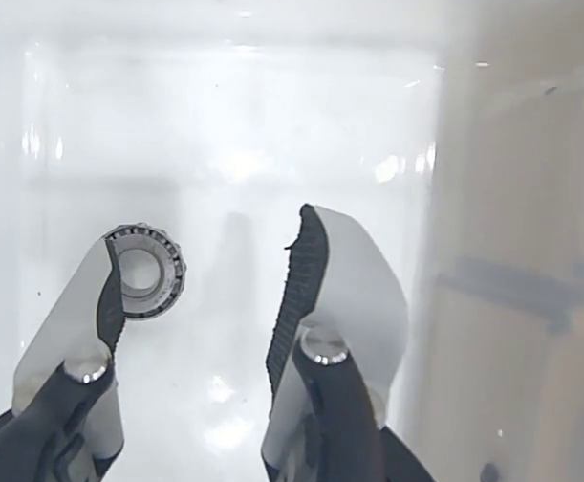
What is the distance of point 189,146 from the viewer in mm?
181

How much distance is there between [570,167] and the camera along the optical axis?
0.140 metres

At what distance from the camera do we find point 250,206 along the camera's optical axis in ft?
0.621

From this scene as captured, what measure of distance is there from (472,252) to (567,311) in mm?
46

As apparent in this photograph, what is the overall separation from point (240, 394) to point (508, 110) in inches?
5.80

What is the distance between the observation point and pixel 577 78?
0.451 ft

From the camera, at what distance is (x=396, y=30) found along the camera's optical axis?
184mm

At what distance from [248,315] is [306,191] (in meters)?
0.057

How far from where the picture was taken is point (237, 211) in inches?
7.42

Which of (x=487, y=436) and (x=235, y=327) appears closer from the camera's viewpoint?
(x=487, y=436)

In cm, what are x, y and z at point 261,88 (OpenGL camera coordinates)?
(-1.3, 6.1, -18.4)

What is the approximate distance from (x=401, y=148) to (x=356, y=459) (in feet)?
0.491

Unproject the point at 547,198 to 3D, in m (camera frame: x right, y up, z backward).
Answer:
(0.073, 0.013, -0.148)

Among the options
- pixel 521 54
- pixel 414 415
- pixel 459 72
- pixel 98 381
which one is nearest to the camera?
pixel 98 381

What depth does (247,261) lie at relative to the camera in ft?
0.629

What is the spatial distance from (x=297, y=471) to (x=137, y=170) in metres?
0.137

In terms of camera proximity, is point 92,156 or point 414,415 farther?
point 414,415

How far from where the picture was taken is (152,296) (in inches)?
6.81

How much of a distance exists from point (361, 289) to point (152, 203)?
4.42 inches

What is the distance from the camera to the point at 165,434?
194 millimetres

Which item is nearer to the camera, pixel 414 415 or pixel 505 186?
pixel 505 186

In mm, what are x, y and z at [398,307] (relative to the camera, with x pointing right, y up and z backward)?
(20, -13, -98)

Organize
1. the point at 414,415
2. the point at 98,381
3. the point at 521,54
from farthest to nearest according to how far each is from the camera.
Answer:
the point at 414,415 → the point at 521,54 → the point at 98,381
